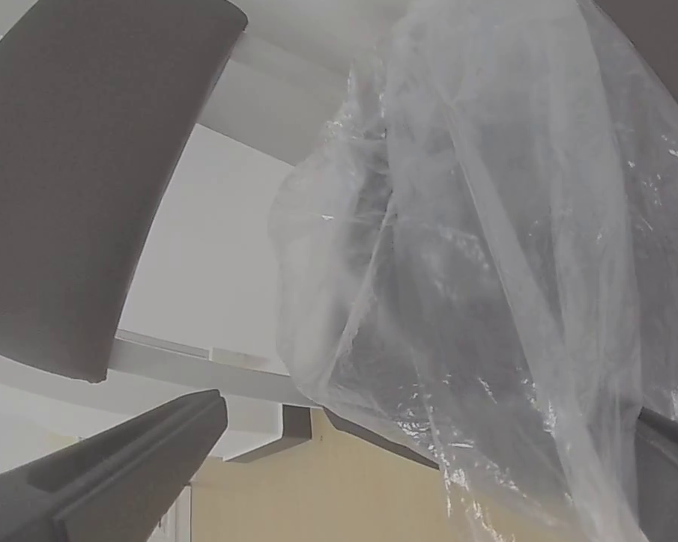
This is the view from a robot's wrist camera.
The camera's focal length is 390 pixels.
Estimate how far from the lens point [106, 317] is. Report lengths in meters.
Roughly 0.270 m.
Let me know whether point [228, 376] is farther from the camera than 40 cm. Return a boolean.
False
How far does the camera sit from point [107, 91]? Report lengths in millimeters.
Roughly 286 mm.
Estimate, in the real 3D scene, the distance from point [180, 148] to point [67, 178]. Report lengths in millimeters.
Roughly 98 mm.
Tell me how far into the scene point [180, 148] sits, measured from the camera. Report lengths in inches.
Roughly 12.7 in.
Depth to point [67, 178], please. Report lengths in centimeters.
Roughly 26.4 cm.
